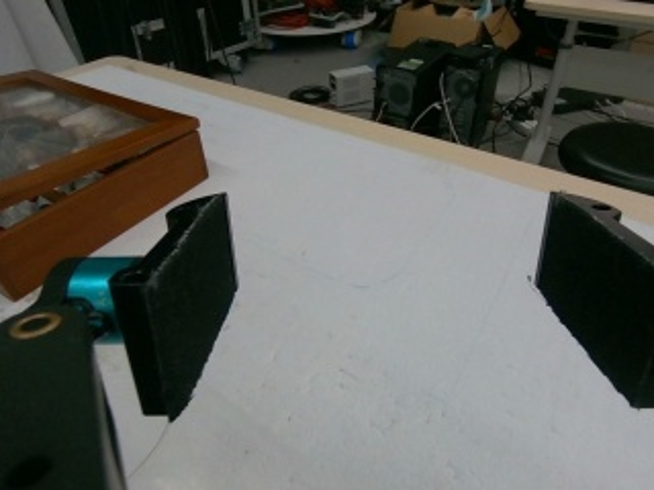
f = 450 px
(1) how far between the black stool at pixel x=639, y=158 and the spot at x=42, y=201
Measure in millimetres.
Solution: 1033 mm
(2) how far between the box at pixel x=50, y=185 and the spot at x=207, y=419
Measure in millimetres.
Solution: 209 mm
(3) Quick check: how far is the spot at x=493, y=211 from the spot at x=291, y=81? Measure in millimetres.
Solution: 2249 mm
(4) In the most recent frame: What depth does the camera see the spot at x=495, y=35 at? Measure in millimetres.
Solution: 2316 mm
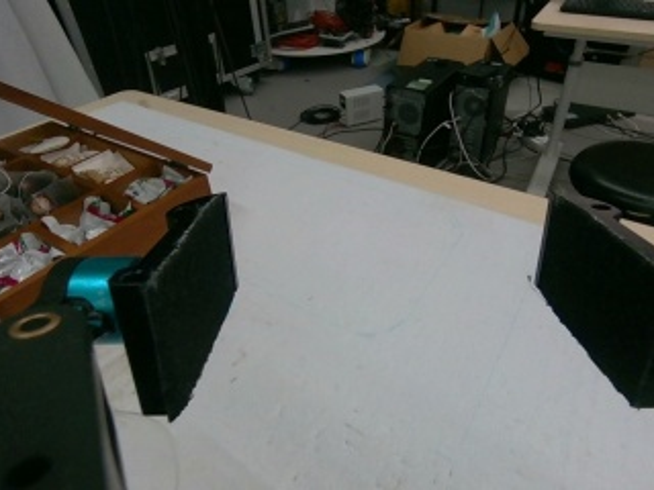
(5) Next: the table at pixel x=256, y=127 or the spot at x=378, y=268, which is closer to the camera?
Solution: the spot at x=378, y=268
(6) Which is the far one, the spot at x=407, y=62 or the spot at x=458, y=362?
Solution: the spot at x=407, y=62
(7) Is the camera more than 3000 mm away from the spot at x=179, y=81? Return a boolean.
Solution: false
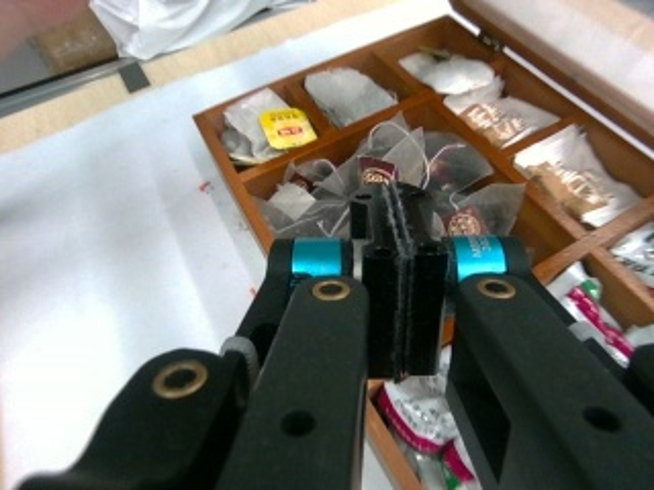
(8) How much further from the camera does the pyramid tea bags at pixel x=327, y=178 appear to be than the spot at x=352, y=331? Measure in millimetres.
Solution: 163 mm
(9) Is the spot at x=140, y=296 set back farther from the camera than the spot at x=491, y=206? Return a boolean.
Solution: true
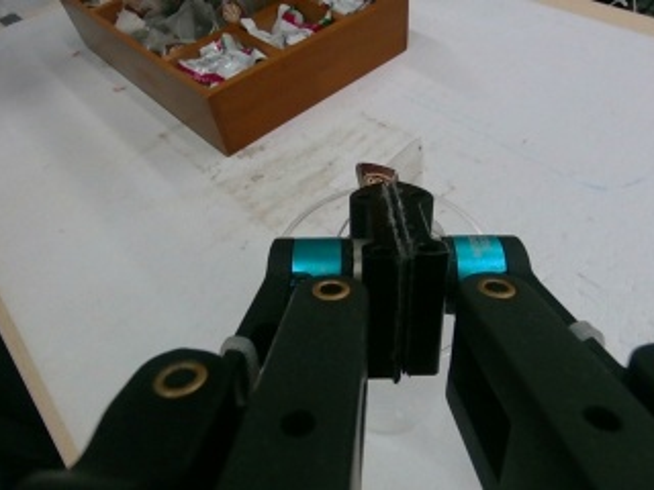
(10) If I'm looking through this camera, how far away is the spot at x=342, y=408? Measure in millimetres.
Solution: 53 mm
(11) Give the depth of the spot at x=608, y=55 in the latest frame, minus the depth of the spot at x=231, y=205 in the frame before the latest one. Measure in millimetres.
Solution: 54 mm
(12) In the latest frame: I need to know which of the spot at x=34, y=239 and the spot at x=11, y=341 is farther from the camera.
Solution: the spot at x=34, y=239
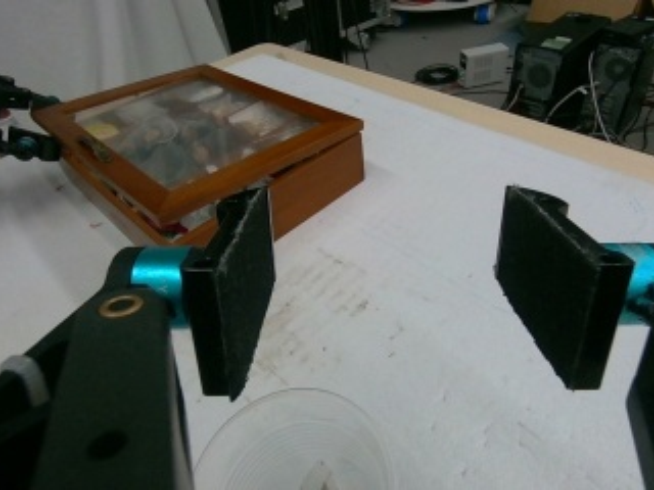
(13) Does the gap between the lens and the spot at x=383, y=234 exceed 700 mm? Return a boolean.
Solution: false
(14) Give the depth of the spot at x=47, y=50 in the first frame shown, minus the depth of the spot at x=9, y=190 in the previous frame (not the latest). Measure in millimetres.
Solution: 1314 mm
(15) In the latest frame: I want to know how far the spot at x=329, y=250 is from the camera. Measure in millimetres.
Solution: 363 mm
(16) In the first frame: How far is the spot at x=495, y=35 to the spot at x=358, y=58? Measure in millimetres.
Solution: 795 mm
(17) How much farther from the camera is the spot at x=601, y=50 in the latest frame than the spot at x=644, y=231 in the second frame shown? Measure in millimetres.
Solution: 1003 mm
